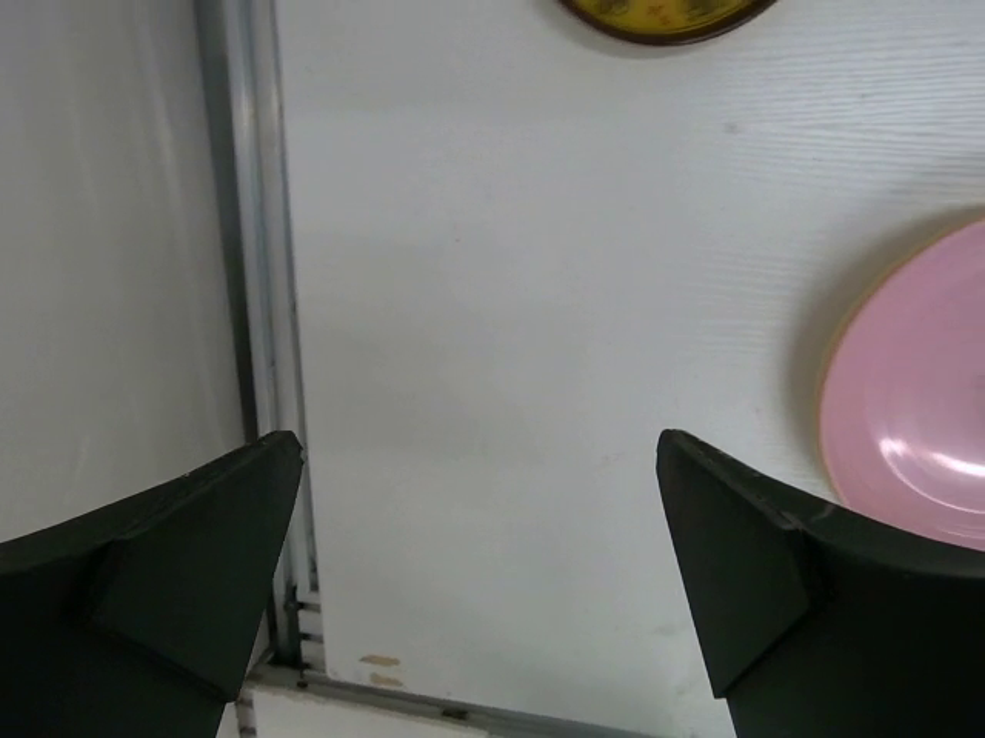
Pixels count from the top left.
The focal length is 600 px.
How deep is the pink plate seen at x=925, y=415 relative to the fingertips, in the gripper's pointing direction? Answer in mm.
Around 99 mm forward.

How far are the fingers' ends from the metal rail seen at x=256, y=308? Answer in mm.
The gap is 308 mm.

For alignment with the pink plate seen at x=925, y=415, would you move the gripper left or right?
That's right.

